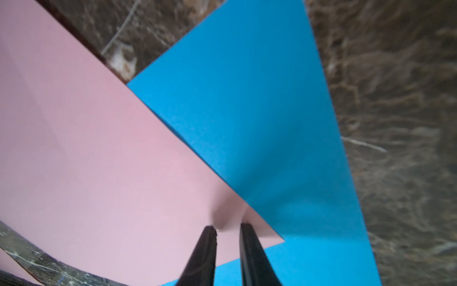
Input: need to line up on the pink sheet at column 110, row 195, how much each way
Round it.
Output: Translate 3 in left and 1 in up.
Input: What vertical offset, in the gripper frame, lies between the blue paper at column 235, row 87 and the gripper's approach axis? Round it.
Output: Go 3 in up.
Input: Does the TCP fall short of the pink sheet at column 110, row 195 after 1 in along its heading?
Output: No.
